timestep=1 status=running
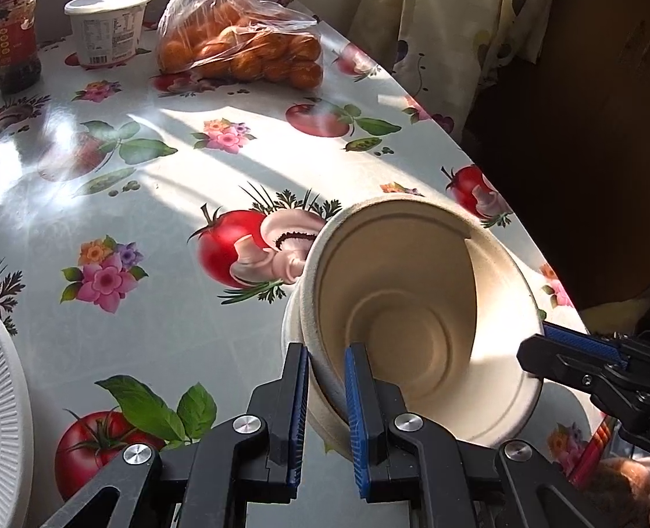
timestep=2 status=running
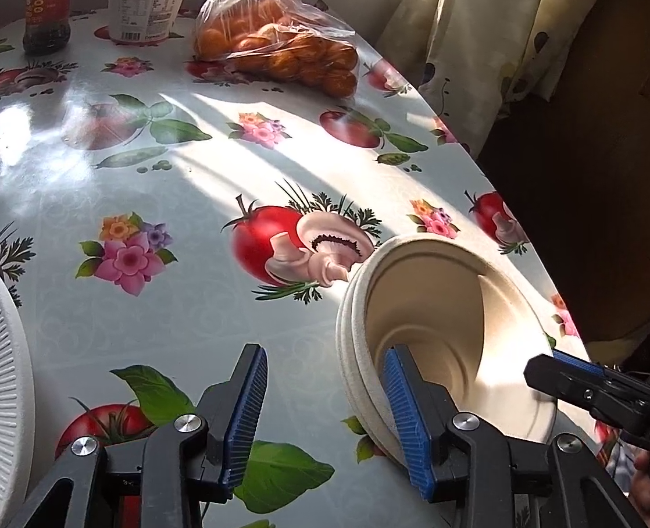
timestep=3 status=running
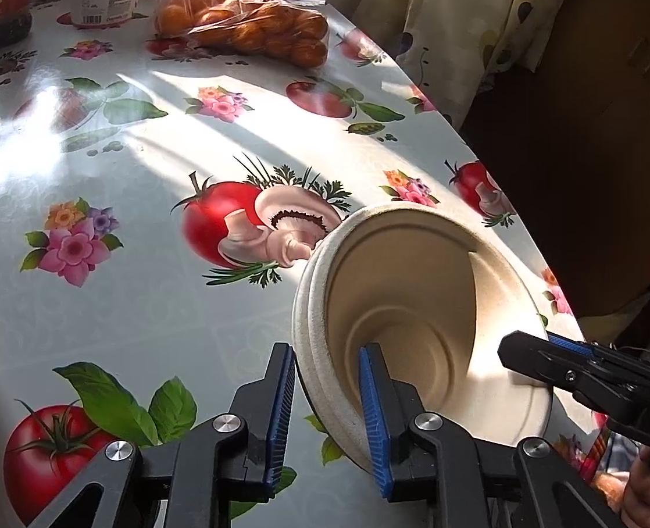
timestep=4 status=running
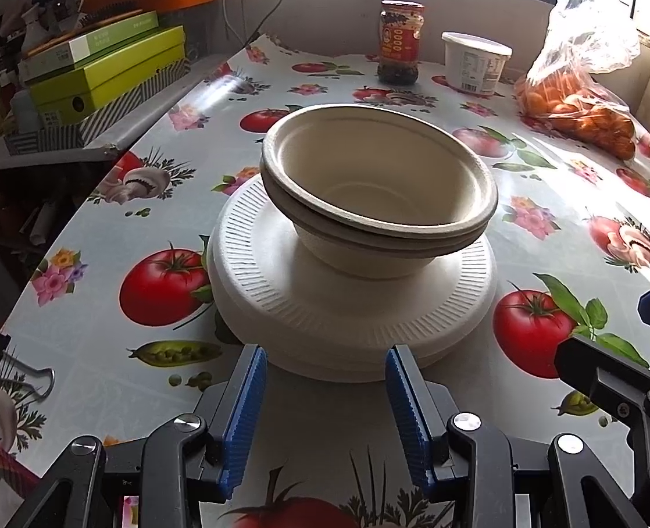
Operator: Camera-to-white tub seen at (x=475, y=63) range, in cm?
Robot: 45.4 centimeters
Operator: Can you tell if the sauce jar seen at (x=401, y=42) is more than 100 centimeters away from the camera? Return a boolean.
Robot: false
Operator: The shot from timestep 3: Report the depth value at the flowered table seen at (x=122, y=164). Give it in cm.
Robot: 19.7 centimeters
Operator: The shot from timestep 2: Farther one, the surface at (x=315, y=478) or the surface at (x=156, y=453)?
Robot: the surface at (x=315, y=478)
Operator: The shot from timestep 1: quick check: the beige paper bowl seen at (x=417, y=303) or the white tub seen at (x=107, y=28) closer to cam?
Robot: the beige paper bowl
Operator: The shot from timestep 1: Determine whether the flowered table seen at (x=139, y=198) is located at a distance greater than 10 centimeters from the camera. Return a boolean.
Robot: true
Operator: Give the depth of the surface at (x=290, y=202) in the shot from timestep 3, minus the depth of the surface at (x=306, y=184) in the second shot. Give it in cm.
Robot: -4.6 centimeters
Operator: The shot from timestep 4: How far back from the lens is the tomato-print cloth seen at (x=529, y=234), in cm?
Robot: 25.7 centimeters
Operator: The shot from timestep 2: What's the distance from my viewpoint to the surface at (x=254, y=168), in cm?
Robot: 26.6 centimeters
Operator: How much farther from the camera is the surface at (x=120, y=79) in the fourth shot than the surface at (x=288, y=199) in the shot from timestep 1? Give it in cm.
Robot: 15.1 centimeters
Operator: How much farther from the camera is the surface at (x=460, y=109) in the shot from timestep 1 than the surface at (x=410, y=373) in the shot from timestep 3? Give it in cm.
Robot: 37.3 centimeters
